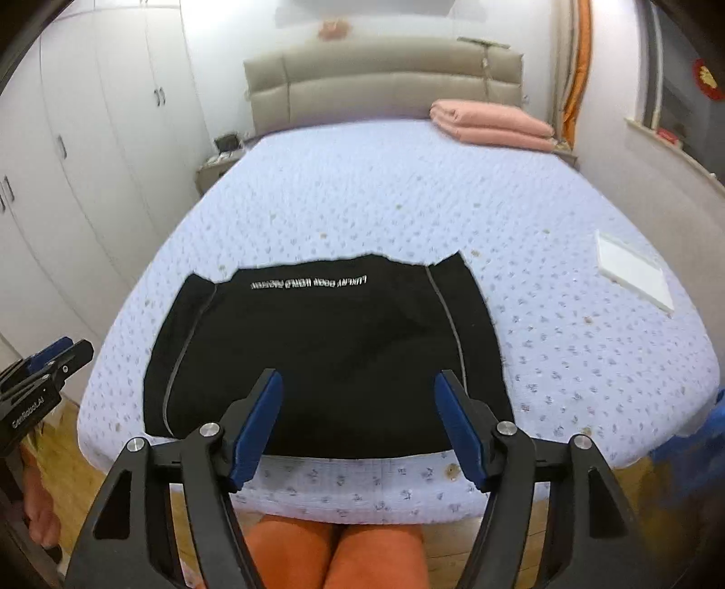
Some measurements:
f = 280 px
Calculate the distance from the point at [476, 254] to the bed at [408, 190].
35.7 centimetres

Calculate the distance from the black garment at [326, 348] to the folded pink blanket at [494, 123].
145.0 centimetres

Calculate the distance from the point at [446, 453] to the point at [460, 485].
4.9 centimetres

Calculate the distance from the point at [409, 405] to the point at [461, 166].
97.9 centimetres

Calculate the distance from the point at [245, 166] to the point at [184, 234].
60.4 centimetres

